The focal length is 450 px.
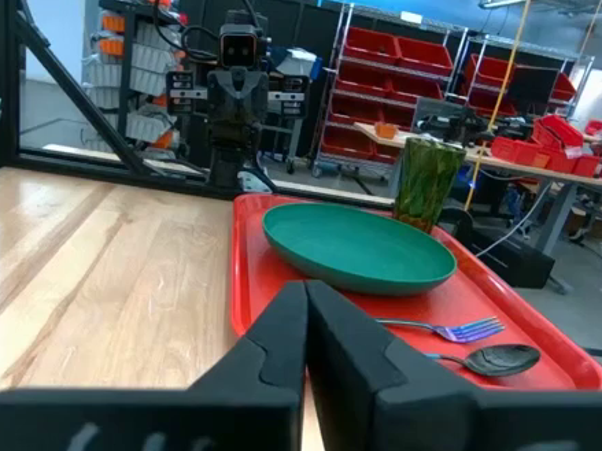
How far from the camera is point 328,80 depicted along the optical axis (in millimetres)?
3972

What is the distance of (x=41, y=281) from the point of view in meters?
0.40

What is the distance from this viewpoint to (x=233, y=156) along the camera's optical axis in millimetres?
724

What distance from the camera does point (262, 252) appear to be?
1.857ft

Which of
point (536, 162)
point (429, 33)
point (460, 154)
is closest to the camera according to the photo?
point (460, 154)

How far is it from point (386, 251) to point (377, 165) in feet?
12.48

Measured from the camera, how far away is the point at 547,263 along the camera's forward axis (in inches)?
116.10

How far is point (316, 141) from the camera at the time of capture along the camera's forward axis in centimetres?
415.4

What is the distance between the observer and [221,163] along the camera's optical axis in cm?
72.5

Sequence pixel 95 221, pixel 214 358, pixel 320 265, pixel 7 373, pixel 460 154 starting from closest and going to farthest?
1. pixel 7 373
2. pixel 214 358
3. pixel 320 265
4. pixel 95 221
5. pixel 460 154

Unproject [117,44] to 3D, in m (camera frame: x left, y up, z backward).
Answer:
(1.000, 0.985, -2.304)

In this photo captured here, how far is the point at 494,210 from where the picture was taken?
3.85m

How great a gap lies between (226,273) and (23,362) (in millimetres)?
234

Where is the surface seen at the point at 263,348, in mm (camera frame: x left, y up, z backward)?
(6, -19, -69)

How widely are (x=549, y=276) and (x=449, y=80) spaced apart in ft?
6.57

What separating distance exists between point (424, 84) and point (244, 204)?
3890 mm

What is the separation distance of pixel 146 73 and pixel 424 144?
222.8 cm

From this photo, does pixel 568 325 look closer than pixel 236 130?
No

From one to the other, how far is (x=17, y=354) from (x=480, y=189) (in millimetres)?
3811

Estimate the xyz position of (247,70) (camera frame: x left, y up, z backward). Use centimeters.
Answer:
(6.9, 19.8, -56.0)

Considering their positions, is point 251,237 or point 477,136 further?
point 477,136

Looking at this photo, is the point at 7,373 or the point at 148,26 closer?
the point at 7,373

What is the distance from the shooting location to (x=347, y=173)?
14.658 feet
